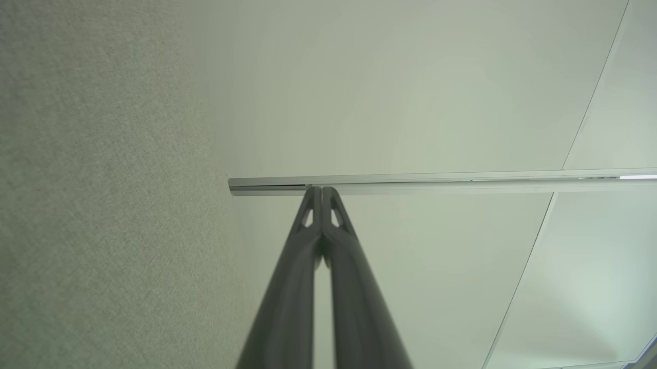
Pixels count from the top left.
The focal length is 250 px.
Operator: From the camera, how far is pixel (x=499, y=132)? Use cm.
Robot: 60.1 cm
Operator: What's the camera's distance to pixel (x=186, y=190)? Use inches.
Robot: 10.9 in
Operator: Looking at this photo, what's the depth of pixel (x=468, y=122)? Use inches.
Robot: 23.3 in
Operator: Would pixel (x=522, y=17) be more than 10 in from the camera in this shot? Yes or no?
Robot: yes
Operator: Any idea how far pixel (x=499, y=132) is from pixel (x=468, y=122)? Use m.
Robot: 0.086 m
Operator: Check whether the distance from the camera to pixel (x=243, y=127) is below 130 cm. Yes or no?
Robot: yes
